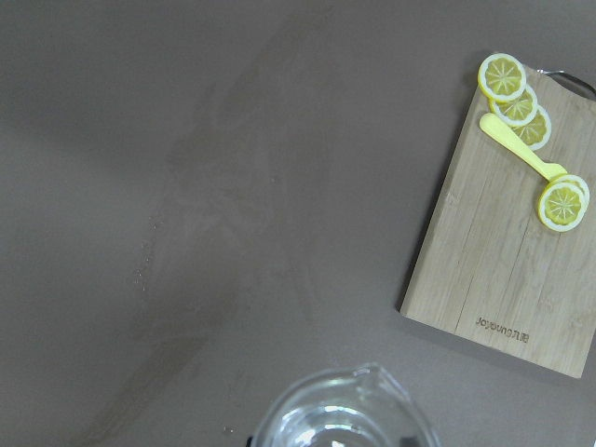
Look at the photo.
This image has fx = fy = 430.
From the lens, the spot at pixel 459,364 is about 0.507 m away.
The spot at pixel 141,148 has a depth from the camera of 0.456 m.
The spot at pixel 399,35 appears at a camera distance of 0.505 m.
